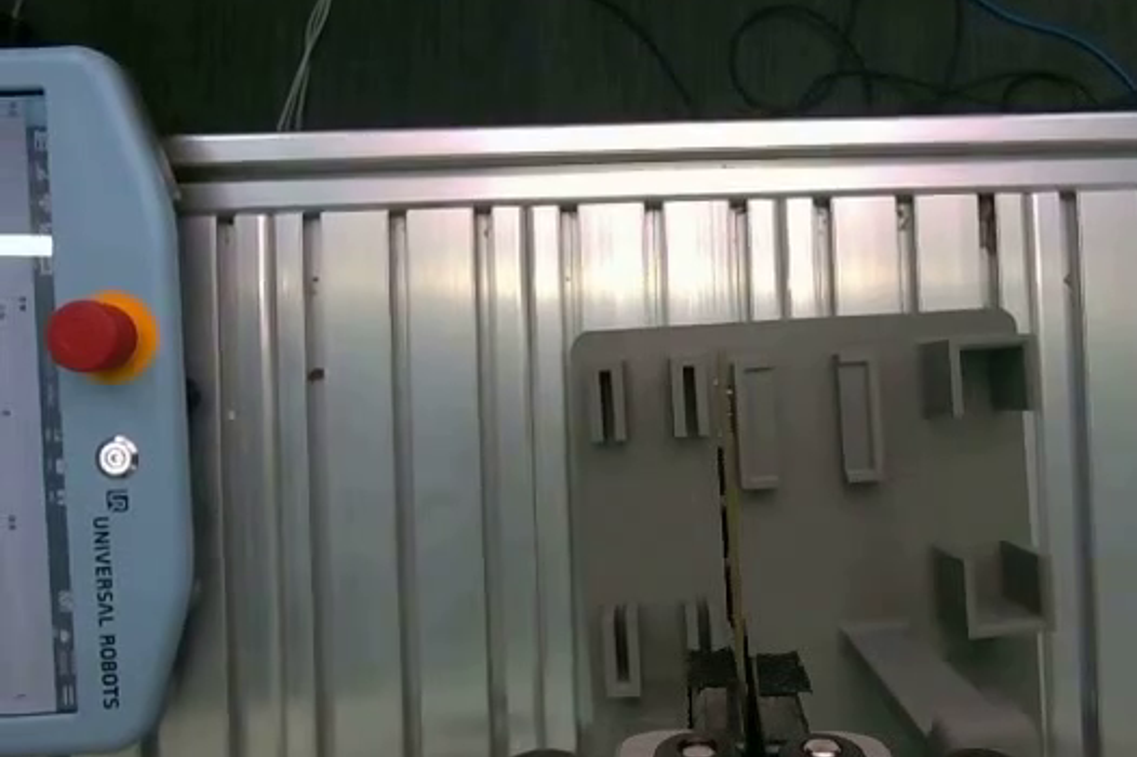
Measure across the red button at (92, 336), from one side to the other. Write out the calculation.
Real size ≈ 2.7 cm
Edge pixels: (92, 301), (92, 370)
Size in pixels = 370 − 301 = 69 px
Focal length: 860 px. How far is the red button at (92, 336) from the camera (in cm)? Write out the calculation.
Distance from the camera = focal length × real size / size in pixels = 860 × 2.7 / 69 = 33.7 cm
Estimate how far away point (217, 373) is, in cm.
39.1
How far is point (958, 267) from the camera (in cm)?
40.6
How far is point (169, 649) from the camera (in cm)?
35.3
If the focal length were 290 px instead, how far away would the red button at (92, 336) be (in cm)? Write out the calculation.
Distance from the camera = focal length × real size / size in pixels = 290 × 2.7 / 69 = 11.3 cm
